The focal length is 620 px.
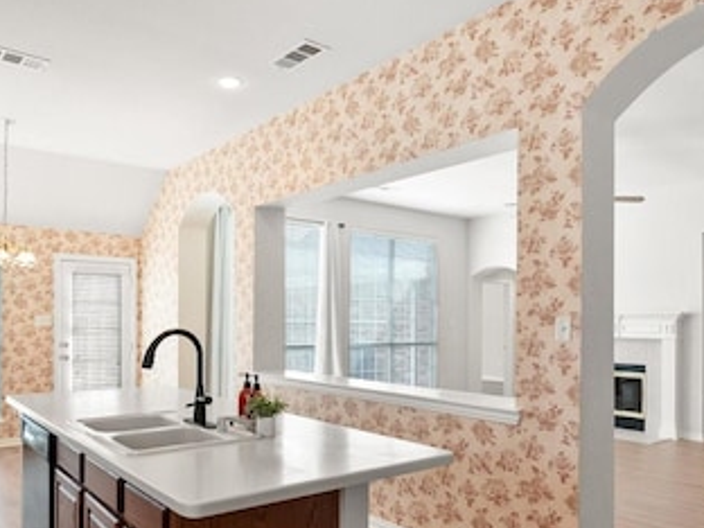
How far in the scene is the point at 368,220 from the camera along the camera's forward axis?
7.98 meters

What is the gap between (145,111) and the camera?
4.57 m

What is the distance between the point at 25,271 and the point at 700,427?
7371mm

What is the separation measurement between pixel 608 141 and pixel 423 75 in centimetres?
111

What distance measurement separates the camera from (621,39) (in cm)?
284

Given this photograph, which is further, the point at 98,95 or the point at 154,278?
the point at 154,278

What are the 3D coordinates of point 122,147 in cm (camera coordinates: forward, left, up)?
(542, 204, 100)

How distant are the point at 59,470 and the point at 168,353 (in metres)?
3.83

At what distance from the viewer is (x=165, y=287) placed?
250 inches

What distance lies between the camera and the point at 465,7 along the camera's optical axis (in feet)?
10.9

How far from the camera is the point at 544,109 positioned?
309 cm

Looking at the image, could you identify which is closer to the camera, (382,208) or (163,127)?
(163,127)

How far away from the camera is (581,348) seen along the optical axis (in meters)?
2.85

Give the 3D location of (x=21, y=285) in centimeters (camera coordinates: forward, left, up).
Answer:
(619, 350, -23)

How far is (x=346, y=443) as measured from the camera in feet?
7.23

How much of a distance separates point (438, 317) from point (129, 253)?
14.1ft

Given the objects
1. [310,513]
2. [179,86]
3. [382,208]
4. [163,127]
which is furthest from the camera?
[382,208]

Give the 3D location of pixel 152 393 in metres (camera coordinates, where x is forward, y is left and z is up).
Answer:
(3.33, 1.14, -0.74)

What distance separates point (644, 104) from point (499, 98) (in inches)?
83.8

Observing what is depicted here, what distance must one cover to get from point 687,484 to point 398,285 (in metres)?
4.18

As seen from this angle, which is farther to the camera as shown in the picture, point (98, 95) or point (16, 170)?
point (16, 170)

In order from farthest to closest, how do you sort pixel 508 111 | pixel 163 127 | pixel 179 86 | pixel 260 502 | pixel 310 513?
pixel 163 127, pixel 179 86, pixel 508 111, pixel 310 513, pixel 260 502

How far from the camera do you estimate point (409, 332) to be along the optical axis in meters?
8.47
